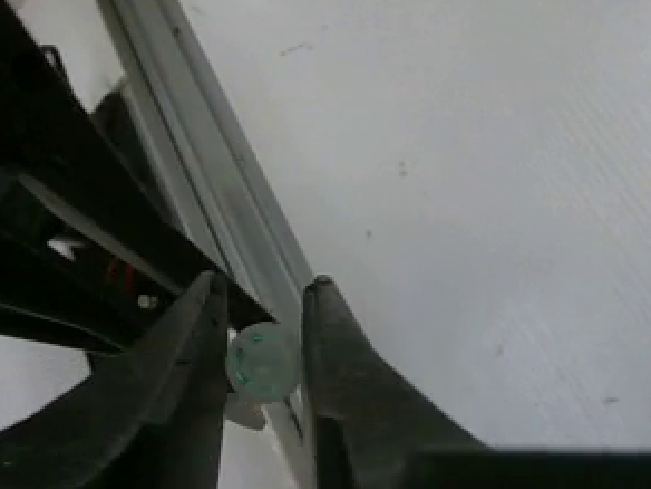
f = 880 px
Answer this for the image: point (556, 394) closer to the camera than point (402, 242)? Yep.
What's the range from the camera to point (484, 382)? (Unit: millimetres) 425 millimeters.
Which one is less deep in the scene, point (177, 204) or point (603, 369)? Point (603, 369).
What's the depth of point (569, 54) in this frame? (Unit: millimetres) 418 millimeters.
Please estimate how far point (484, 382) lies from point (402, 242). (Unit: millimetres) 88 millimeters.
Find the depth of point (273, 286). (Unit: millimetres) 533 millimeters.
